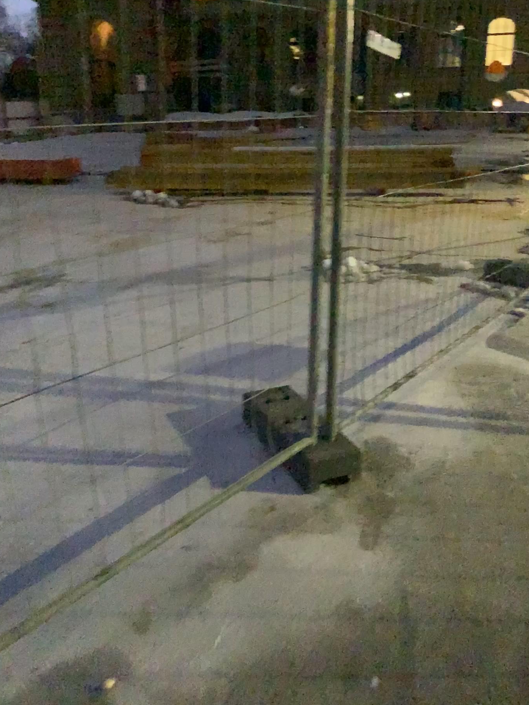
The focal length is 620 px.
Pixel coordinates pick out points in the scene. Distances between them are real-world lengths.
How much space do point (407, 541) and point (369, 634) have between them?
1.47 feet

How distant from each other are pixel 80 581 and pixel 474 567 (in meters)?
1.24

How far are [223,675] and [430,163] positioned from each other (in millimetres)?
2272

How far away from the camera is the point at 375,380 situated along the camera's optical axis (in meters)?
3.35

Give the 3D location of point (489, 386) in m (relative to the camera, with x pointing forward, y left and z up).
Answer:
(3.32, -1.20, -0.18)

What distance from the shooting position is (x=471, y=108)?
3041 millimetres

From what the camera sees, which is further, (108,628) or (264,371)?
(264,371)

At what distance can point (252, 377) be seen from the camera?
3250 millimetres

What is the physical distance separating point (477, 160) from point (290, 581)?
237 centimetres

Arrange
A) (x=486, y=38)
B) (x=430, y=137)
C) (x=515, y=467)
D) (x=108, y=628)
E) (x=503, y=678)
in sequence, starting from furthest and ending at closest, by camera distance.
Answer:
(x=486, y=38) → (x=430, y=137) → (x=515, y=467) → (x=108, y=628) → (x=503, y=678)

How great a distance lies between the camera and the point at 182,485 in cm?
237

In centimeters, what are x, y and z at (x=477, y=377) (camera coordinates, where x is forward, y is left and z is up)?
(342, -117, -14)

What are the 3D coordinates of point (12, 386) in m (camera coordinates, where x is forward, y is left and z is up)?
(3.33, 1.35, -0.18)

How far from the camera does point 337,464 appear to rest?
2.43m

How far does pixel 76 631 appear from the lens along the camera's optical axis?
1.74 meters

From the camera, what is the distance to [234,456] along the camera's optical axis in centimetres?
258

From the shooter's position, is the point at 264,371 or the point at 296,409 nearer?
the point at 296,409

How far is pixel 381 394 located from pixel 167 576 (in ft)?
5.25

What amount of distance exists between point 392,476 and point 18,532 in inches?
55.5

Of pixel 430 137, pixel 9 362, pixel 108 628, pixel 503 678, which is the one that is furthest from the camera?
pixel 9 362

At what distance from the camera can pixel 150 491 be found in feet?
7.66

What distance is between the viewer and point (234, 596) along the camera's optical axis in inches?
73.7
